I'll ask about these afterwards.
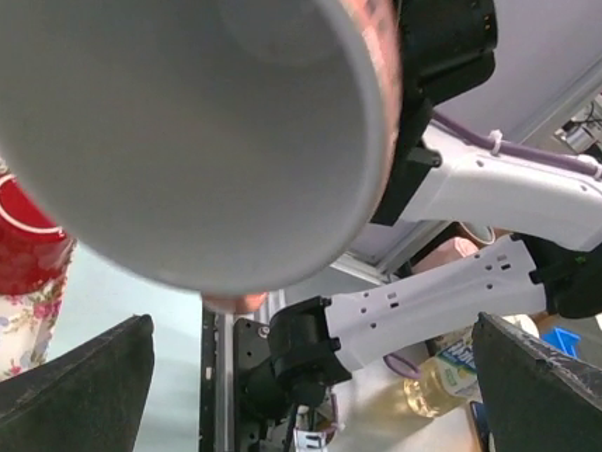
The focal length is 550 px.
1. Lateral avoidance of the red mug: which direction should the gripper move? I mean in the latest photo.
Right.
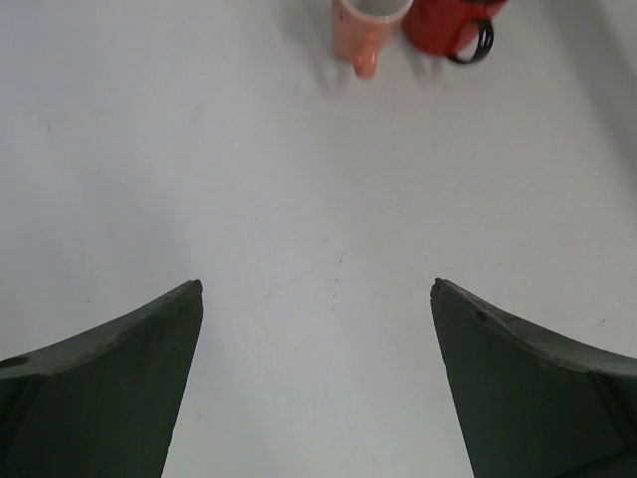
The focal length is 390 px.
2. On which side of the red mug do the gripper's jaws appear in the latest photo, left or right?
Left.
